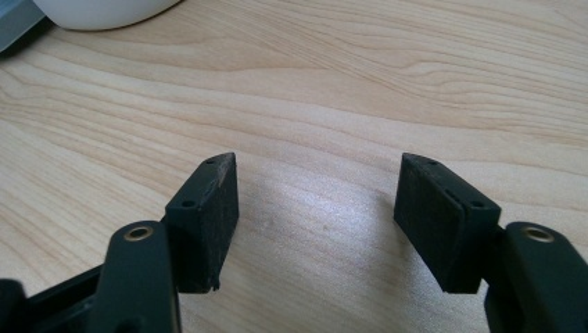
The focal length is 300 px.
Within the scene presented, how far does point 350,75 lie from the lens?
0.140 meters

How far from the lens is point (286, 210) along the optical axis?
0.108 metres

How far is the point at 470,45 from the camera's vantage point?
150 mm

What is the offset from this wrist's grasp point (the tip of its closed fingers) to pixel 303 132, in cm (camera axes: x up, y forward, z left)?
(2.0, 1.2, 0.5)

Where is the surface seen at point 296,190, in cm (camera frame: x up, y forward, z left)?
(-0.9, 11.2, -0.1)

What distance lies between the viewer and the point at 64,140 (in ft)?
0.400

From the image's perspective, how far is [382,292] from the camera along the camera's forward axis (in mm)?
95

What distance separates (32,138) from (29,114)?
1.4 centimetres

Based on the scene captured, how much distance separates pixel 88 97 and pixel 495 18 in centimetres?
20.8

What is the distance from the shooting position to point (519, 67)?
14.1 cm

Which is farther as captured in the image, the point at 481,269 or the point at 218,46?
the point at 218,46

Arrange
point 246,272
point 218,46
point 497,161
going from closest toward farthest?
1. point 246,272
2. point 497,161
3. point 218,46

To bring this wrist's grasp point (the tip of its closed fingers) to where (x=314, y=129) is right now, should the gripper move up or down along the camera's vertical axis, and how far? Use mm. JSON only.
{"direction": "up", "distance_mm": 22}

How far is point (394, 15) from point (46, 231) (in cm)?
18.4

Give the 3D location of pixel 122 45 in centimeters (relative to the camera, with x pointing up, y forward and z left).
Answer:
(6.0, 14.9, 8.5)

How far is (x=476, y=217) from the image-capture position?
0.063 metres

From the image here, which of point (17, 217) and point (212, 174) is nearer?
point (212, 174)

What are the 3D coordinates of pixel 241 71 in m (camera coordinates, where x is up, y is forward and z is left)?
(0.044, 0.141, 0.024)

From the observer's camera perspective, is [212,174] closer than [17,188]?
Yes

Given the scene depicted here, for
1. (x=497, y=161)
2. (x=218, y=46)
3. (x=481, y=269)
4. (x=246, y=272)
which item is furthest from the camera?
(x=218, y=46)

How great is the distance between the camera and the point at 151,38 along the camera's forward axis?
0.499 ft

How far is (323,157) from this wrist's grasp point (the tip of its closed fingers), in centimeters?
1.2

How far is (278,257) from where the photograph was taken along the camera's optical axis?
3.94 inches

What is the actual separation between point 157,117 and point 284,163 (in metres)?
0.059

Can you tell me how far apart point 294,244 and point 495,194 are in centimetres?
7.7

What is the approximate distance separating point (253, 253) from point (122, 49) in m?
0.122

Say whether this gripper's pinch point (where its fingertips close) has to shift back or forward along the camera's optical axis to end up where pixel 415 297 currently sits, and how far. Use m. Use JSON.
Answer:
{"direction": "back", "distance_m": 0.018}
